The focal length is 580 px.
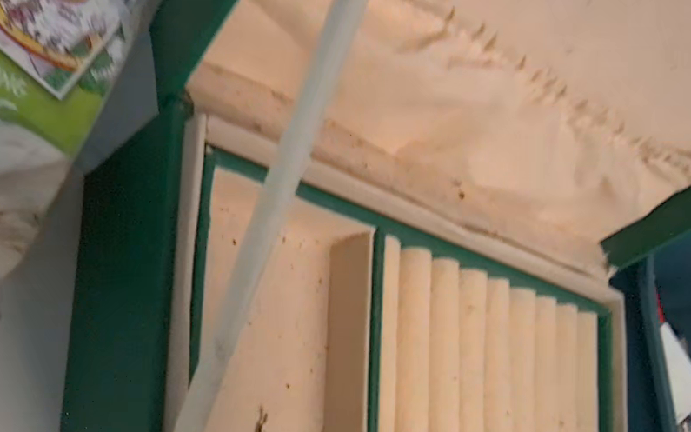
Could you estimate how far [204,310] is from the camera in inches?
5.33

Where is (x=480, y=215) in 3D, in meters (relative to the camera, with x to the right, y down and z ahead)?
(0.045, 0.002, 0.233)

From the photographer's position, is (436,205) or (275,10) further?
(436,205)

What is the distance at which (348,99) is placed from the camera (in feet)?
0.623

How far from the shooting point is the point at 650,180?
26.2cm

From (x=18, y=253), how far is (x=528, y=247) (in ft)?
0.620

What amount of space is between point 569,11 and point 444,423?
11.6 cm

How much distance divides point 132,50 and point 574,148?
151mm

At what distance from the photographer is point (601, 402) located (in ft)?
0.841

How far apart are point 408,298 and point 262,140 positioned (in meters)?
0.070

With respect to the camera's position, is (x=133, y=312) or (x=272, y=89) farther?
(x=272, y=89)

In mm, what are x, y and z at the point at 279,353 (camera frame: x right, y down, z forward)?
(-19, 38, 169)

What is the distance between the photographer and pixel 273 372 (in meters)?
0.165

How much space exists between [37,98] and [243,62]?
2.31 inches

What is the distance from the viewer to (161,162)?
144 mm

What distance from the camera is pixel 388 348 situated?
0.615 feet

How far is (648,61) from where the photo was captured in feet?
0.706

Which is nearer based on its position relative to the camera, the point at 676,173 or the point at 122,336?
the point at 122,336

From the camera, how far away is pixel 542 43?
197 mm

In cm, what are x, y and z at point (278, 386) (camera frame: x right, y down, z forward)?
(-1.9, 4.6, 16.5)

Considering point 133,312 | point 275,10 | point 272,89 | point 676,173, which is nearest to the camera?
point 133,312

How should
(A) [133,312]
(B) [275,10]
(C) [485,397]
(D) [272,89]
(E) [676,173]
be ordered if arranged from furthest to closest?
(E) [676,173], (C) [485,397], (D) [272,89], (B) [275,10], (A) [133,312]

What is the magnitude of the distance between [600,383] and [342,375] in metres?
0.131
